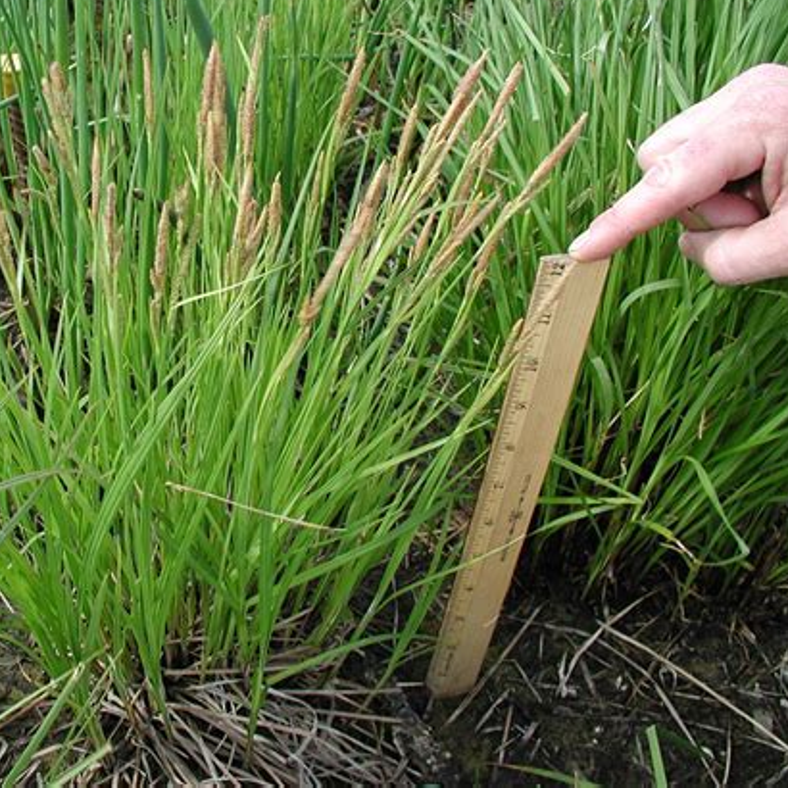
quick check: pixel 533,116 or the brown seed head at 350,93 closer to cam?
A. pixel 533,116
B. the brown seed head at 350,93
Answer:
B. the brown seed head at 350,93
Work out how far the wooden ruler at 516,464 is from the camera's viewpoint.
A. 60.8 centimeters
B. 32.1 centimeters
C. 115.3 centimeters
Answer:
C. 115.3 centimeters
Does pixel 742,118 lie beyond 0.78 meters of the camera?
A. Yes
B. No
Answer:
A. Yes
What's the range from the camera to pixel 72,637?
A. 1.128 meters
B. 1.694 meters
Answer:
A. 1.128 meters
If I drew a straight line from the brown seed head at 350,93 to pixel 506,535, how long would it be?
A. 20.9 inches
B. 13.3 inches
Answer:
B. 13.3 inches
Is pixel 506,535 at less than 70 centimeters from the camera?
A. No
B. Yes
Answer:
A. No
